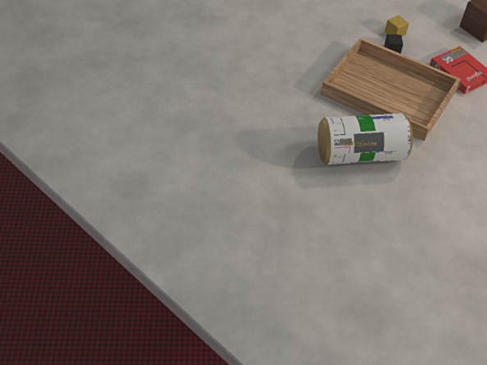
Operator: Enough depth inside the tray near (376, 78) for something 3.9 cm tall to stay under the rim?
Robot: No.
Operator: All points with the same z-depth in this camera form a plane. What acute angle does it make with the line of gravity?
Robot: About 51°.
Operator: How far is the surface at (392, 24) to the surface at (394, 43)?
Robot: About 4.8 cm.
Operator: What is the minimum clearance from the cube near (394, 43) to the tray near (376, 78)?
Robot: About 1.4 cm.
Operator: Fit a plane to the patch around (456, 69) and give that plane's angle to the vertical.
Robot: About 90°.
